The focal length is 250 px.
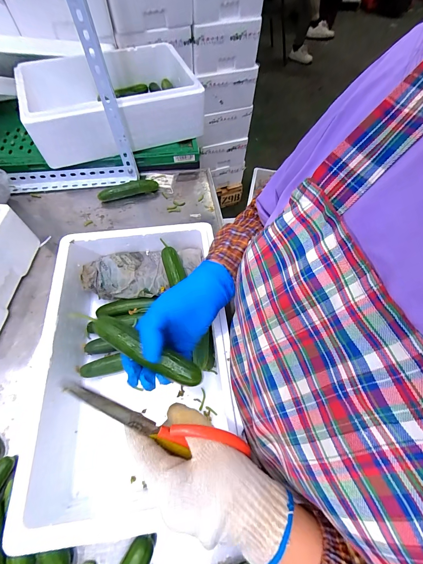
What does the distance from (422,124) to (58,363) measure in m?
0.460

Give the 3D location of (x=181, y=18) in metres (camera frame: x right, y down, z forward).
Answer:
(-0.090, -0.796, 0.756)

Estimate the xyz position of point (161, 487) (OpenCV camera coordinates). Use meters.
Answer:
(-0.042, 0.170, 0.207)

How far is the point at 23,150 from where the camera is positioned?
2.127ft

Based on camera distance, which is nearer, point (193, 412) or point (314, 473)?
point (314, 473)

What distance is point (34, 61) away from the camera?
23.59 inches

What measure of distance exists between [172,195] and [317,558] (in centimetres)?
66.1

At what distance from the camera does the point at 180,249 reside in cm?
49.5

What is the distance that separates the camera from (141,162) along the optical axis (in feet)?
2.176

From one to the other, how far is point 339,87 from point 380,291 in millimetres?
2831

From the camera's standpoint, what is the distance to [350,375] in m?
0.167

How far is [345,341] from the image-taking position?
0.175 m

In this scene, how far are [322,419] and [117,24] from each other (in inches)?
42.28

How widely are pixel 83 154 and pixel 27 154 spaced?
16.1cm

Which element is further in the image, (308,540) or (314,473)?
(308,540)

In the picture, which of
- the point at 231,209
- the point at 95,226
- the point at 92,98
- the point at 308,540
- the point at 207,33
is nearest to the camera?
the point at 308,540

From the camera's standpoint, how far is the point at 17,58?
611mm

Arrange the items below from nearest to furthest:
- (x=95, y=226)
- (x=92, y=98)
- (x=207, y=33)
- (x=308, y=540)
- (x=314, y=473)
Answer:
(x=314, y=473) → (x=308, y=540) → (x=95, y=226) → (x=92, y=98) → (x=207, y=33)

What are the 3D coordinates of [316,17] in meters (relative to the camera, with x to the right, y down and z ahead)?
(0.756, -1.901, 1.798)

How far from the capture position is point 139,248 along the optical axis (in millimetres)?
484

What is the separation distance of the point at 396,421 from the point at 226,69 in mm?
1172

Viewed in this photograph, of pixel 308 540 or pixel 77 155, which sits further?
pixel 77 155

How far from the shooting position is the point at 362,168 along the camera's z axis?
17.7 cm
